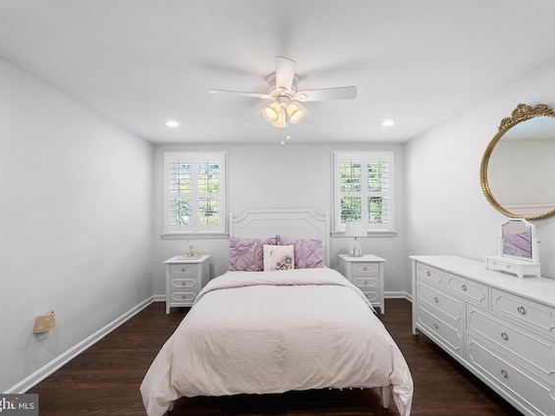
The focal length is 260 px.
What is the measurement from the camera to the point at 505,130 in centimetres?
222

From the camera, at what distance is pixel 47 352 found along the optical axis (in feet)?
7.35

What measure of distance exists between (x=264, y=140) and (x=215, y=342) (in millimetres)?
2972

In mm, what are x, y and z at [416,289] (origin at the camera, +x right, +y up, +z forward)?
(1525, -893, 2798)

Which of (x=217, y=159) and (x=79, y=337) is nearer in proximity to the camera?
(x=79, y=337)

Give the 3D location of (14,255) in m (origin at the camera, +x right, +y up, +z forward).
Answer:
(-1.96, -0.36, 1.98)

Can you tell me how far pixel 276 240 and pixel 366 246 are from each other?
1522mm

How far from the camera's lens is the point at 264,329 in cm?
177

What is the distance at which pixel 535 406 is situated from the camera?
1.49 meters

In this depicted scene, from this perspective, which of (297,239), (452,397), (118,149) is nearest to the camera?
(452,397)

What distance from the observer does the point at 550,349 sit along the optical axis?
142 cm

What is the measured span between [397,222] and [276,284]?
100 inches

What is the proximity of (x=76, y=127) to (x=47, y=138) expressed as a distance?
1.24 feet

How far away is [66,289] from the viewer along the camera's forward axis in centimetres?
245

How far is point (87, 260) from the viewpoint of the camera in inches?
107

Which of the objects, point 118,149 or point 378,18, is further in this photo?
point 118,149

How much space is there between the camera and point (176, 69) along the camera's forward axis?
6.61ft

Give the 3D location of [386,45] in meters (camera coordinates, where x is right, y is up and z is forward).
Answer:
(0.73, 1.08, 1.71)

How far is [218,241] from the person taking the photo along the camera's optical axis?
4.14m

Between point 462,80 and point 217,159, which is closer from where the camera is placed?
point 462,80

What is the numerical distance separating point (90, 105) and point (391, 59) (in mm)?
2883

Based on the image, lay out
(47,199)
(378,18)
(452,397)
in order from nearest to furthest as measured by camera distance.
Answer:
(378,18)
(452,397)
(47,199)

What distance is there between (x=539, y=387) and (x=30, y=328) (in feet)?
11.6
